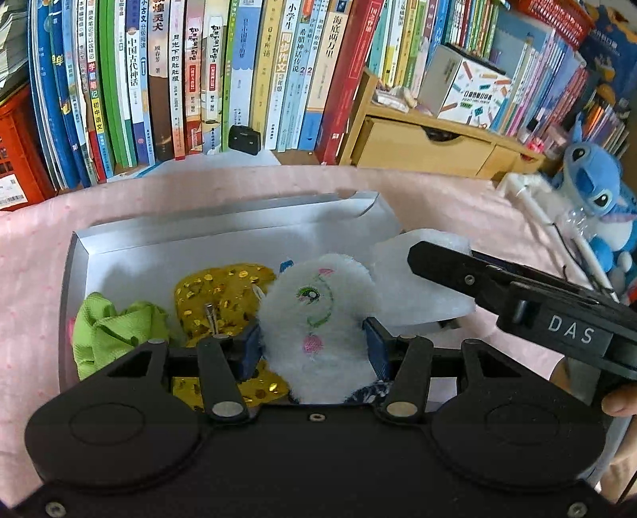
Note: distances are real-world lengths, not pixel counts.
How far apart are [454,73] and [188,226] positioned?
13.99 inches

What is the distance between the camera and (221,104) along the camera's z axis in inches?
11.69

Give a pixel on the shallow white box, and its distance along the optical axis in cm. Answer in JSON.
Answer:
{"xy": [167, 247], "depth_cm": 23.7}

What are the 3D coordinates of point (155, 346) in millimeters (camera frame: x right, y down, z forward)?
(-54, 32, 85)

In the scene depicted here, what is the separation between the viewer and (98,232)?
8.02 inches

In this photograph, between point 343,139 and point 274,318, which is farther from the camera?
point 343,139

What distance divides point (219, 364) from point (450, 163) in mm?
428

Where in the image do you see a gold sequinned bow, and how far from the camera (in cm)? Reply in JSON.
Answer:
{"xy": [223, 295], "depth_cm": 18.5}

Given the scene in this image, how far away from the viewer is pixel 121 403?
0.171 ft

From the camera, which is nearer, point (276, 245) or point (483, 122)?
point (276, 245)

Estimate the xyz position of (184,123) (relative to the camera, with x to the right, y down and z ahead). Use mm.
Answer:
(-151, -146, 294)

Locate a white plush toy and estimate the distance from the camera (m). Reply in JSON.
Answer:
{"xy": [318, 319], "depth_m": 0.137}

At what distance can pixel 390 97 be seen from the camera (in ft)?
1.054

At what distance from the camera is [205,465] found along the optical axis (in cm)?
4.2

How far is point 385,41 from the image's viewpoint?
301mm

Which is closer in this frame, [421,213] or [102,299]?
[102,299]

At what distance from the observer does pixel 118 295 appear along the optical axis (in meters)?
0.201

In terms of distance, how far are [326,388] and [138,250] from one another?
19.8 centimetres

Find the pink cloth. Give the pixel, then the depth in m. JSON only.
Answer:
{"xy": [239, 187], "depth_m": 0.308}

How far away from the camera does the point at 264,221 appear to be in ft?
0.882

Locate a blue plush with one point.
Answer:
(597, 191)

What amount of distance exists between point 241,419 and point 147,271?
20.7cm
